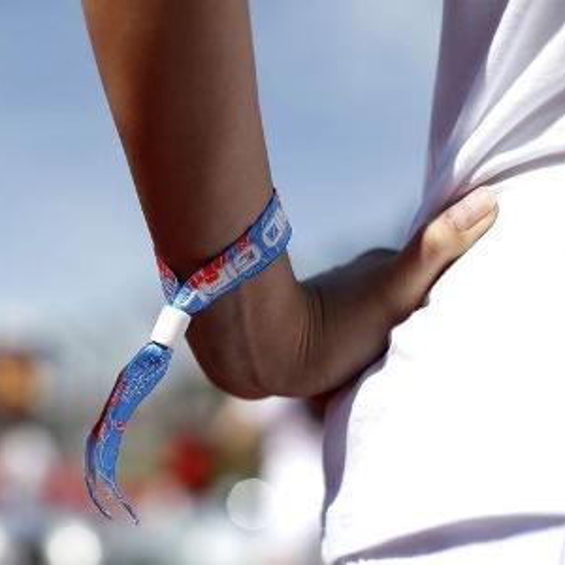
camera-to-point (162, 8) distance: 1108 mm.
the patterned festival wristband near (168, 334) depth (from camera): 1210 mm.
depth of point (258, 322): 1214 mm.
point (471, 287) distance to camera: 1192 mm.
